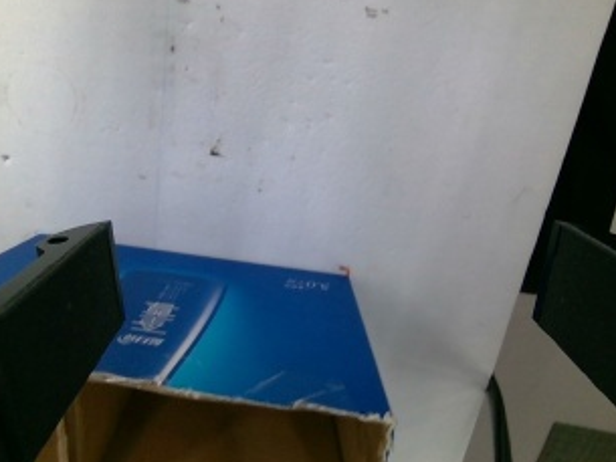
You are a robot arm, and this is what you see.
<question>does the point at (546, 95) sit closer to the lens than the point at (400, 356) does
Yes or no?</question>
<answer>yes</answer>
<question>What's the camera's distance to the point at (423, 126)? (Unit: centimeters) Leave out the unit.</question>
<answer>32.2</answer>
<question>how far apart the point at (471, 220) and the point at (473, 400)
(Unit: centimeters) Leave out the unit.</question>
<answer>16.8</answer>
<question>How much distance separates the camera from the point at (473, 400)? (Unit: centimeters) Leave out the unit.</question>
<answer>39.5</answer>
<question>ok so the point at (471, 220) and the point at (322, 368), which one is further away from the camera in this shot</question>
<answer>point at (471, 220)</answer>
